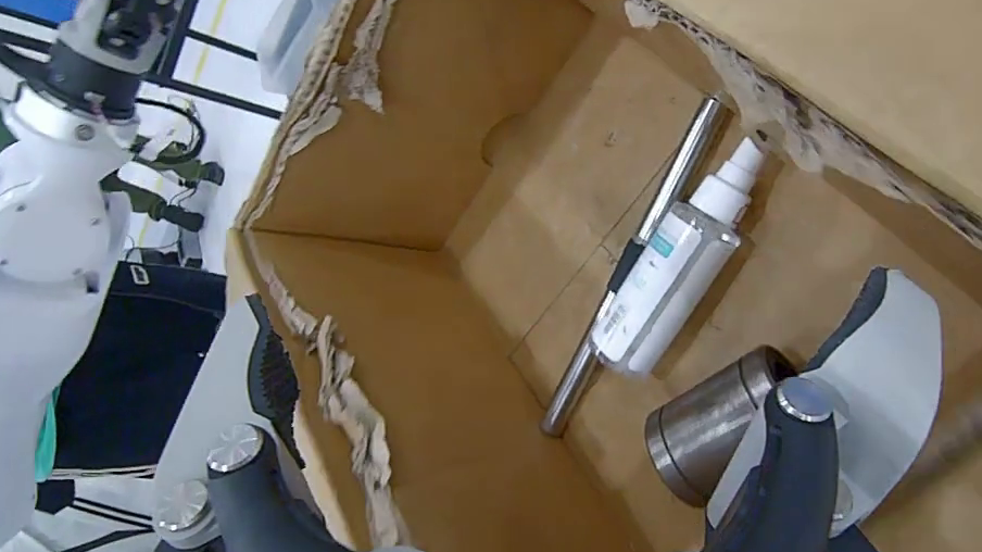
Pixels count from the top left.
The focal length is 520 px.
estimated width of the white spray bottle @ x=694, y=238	4.0cm
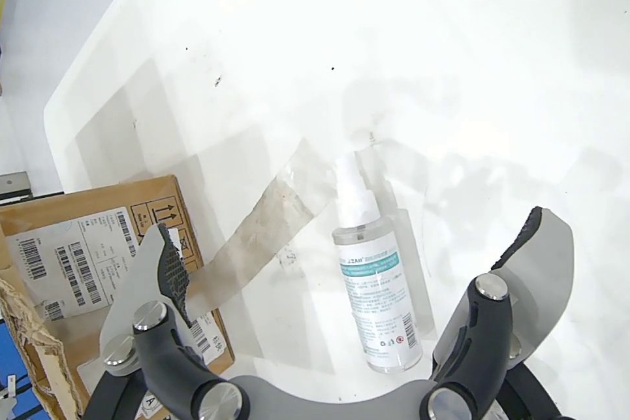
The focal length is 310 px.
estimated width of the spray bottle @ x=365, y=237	3.6cm
